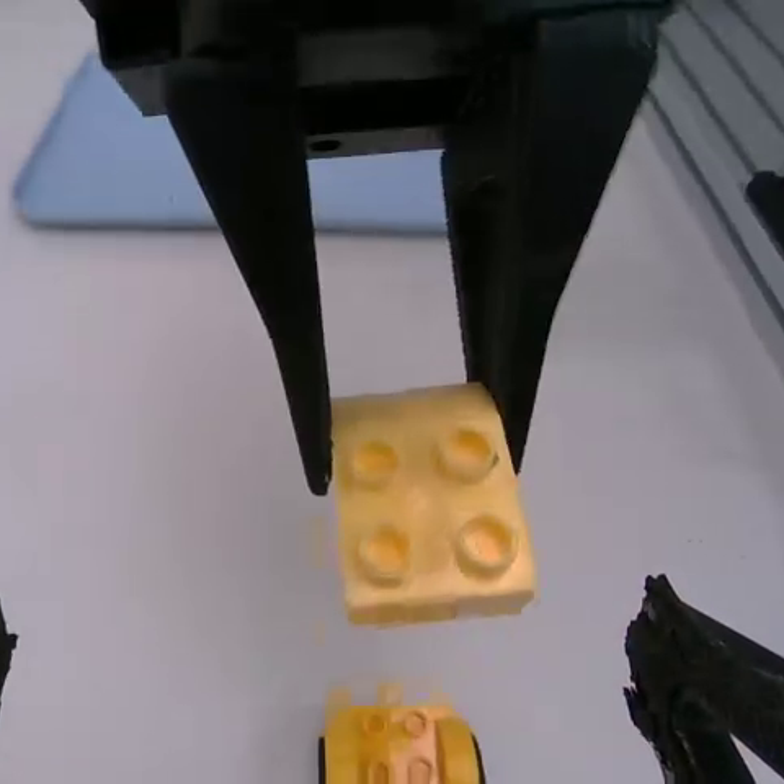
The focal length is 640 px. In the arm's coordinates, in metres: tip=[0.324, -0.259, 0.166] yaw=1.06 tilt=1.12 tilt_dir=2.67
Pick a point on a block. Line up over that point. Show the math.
Block: at (435, 543)
Spot straight below the gripper: below the image
Offset right in the image ≈ 0.019 m
Offset up in the image ≈ 0.015 m
Image right, in the arm's axes = (cos(yaw), sin(yaw)) = (cos(1.06), sin(1.06)) = (0.489, 0.872)
Image up, in the arm's axes = (-sin(yaw), cos(yaw)) = (-0.872, 0.489)
Move = offset right · image right + offset up · image up = 0.019 · (0.489, 0.872) + 0.015 · (-0.872, 0.489) = (-0.004, 0.024) m
Target = tip + move = (0.324, -0.259) + (-0.004, 0.024) = (0.320, -0.235) m
Distance to move = √((-0.004)² + 0.024²) = 0.024 m
Lined up before the move (within 0.02 m)? 0.024 ≥ 0.02, so no
